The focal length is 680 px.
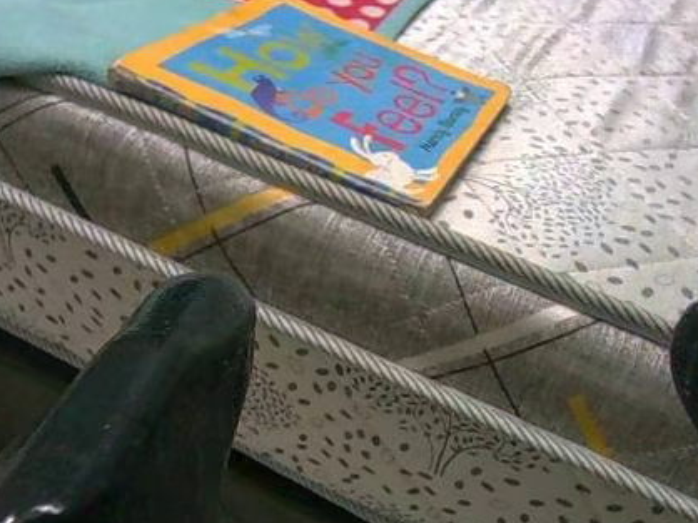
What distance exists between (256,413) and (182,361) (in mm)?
353

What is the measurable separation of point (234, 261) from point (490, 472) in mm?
170

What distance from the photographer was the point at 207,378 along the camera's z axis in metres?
0.081

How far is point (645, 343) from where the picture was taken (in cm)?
29.2

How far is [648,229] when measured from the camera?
13.94 inches

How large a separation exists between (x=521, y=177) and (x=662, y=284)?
99 millimetres

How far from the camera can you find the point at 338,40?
0.460 meters

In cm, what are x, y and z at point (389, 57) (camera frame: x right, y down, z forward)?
(2.8, -13.5, 45.6)

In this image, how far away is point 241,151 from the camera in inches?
13.84

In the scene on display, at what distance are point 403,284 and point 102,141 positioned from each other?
176 mm

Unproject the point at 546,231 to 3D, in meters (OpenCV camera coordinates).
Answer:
(0.101, -0.015, 0.341)

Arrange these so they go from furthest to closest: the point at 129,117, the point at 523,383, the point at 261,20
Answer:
the point at 261,20 > the point at 129,117 > the point at 523,383

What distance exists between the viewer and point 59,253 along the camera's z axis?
0.413 meters

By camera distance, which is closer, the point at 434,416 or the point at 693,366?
the point at 693,366

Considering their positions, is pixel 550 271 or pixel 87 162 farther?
pixel 87 162

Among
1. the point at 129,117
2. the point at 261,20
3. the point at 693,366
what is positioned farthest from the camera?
the point at 261,20

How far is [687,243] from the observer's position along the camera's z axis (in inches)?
13.72

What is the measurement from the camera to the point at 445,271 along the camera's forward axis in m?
0.318

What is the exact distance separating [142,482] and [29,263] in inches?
16.05

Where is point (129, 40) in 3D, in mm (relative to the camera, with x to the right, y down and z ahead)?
(-124, -126, 409)

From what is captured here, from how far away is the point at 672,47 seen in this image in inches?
22.16

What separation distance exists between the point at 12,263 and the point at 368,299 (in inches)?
9.59

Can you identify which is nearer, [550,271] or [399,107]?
[550,271]
